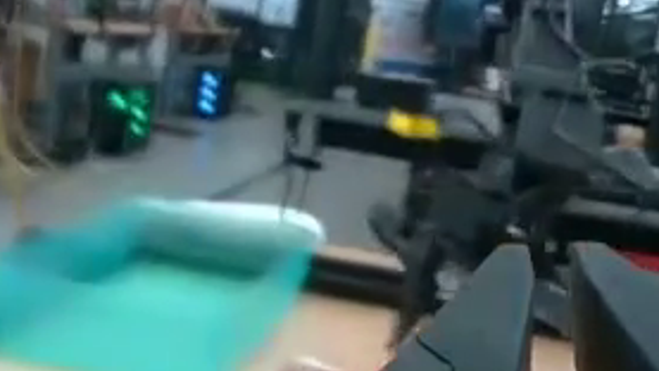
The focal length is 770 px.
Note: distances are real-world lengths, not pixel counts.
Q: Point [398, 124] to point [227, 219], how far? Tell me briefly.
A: My estimate is 16.0 in.
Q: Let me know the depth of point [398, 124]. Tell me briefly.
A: 44.7 in, roughly.
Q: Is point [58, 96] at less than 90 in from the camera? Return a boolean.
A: False
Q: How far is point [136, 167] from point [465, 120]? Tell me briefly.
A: My estimate is 148.8 in.
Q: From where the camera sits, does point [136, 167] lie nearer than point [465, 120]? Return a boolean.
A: False
